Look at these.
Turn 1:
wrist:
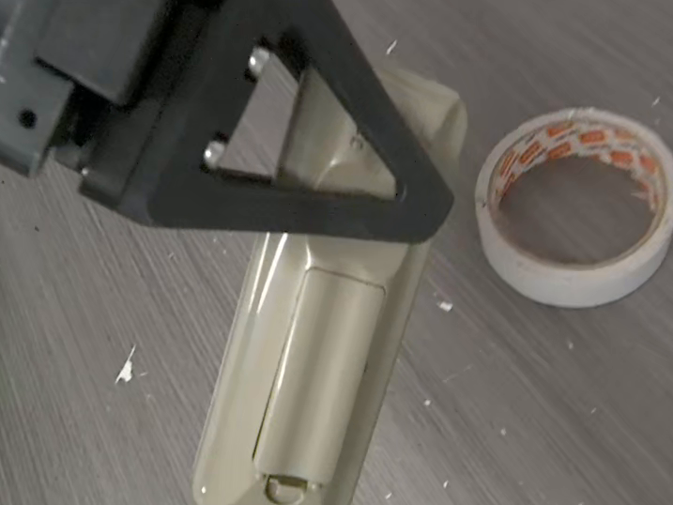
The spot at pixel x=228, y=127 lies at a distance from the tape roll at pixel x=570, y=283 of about 19.1 centimeters.
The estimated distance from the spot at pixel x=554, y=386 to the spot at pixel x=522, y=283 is 4.7 centimeters.
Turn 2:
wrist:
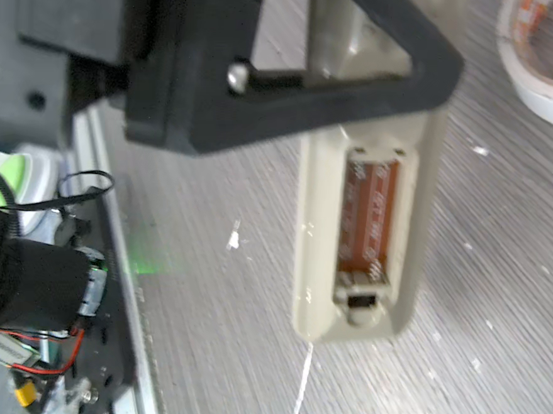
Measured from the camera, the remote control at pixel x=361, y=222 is 14.1 centimeters away.
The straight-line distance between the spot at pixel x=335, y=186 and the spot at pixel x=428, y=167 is 3.2 centimeters.
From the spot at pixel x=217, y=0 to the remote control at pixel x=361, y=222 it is 7.8 centimeters.
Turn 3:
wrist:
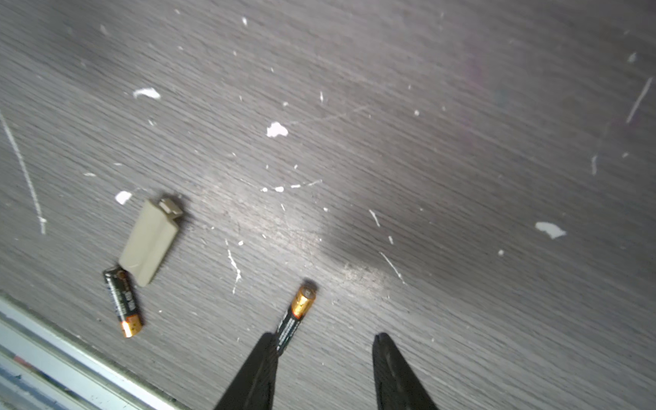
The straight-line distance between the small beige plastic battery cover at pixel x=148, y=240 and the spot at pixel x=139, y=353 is 8.7 centimeters.
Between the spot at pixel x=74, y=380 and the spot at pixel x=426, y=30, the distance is 31.8 centimeters.
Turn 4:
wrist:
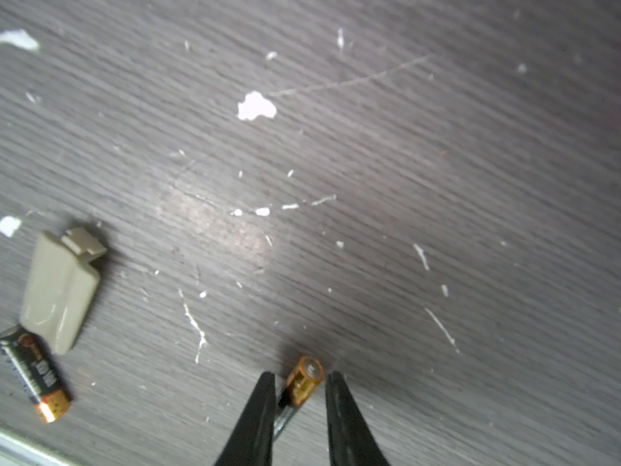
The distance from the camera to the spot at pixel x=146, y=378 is 11.1 centimeters.
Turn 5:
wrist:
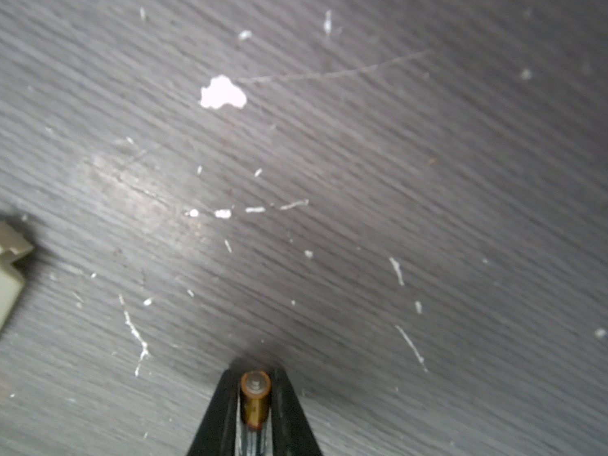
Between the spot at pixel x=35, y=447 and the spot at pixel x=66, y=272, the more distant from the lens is the spot at pixel x=35, y=447.
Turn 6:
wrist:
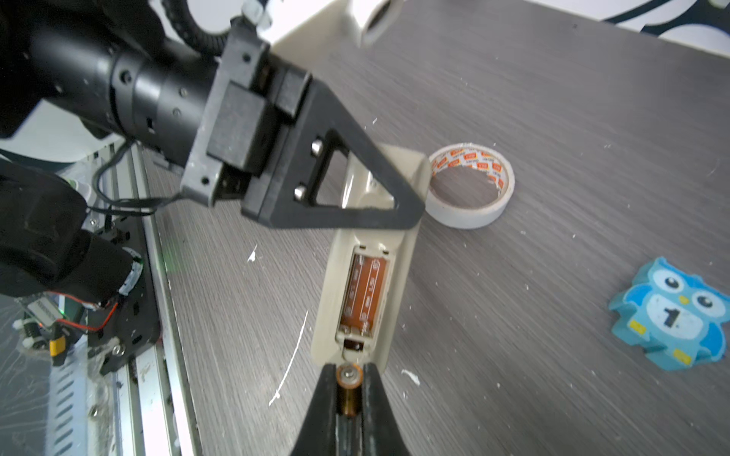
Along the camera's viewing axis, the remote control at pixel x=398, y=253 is 14.3 centimeters out.
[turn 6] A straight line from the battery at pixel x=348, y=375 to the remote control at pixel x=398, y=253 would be 7.0 centimeters long.
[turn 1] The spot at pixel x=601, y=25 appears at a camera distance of 36.9 centimeters.
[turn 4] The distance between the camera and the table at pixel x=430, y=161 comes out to 7.5 centimeters.
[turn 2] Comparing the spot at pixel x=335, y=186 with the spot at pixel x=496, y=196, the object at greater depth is the spot at pixel x=496, y=196.
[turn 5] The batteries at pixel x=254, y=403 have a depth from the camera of 8.5 centimeters.
